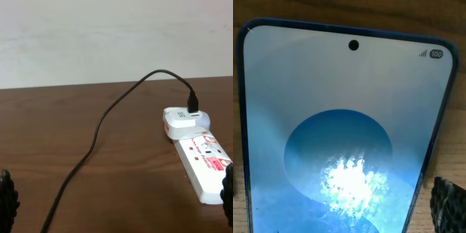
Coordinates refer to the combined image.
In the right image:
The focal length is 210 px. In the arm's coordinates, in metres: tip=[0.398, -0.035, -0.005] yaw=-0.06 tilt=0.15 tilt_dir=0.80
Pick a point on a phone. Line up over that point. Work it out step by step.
Phone: at (346, 123)
Where the gripper would land: (332, 191)
Offset right in the picture ≈ 0.006 m
Offset up in the picture ≈ 0.033 m
Picture right, in the arm's axes = (cos(yaw), sin(yaw)) = (cos(-0.06), sin(-0.06)) = (0.998, -0.060)
Picture up, in the arm's axes = (-sin(yaw), cos(yaw)) = (0.060, 0.998)
Move = offset right · picture right + offset up · picture up = 0.006 · (0.998, -0.060) + 0.033 · (0.060, 0.998) = (0.008, 0.033) m
Goal = tip + move = (0.398, -0.035) + (0.008, 0.033) = (0.406, -0.002) m
Distance to move = √(0.008² + 0.033²) = 0.034 m
Already lined up (within 0.02 m)? 0.034 ≥ 0.02, so no
